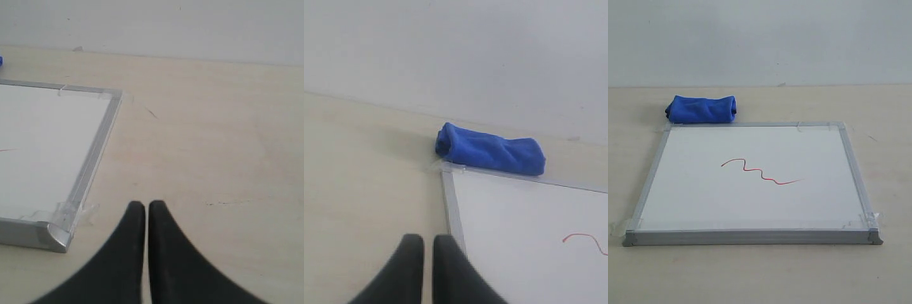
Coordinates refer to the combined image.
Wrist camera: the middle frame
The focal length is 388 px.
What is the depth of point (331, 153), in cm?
50.3
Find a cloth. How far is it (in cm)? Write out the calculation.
Location: (491, 149)
Edge pixels: (436, 140), (545, 160)
Apparent size = √((545 - 436)² + (160 - 140)²) = 111 px
Actual size ≈ 15.7 cm
Distance = focal length · actual size / apparent size = 388 · 15.7 / 111 = 54.9 cm
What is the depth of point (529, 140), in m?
0.595
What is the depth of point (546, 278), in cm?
39.9
